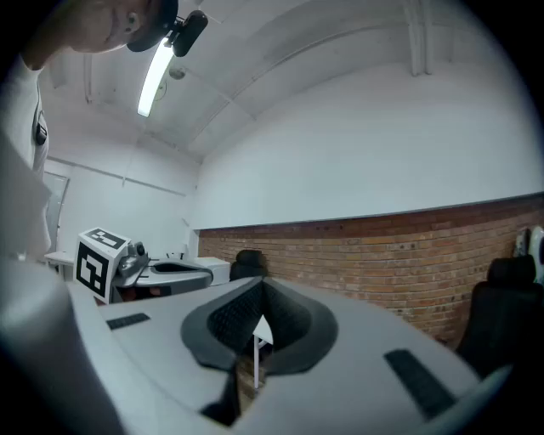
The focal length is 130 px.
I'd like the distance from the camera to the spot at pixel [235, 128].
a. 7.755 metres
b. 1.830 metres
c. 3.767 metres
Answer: b
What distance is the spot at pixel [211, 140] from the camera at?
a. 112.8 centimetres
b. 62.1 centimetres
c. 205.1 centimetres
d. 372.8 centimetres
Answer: c
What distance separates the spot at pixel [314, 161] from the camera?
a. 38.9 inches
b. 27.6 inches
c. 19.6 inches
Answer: a
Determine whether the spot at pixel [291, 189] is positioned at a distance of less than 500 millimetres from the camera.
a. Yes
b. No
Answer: b
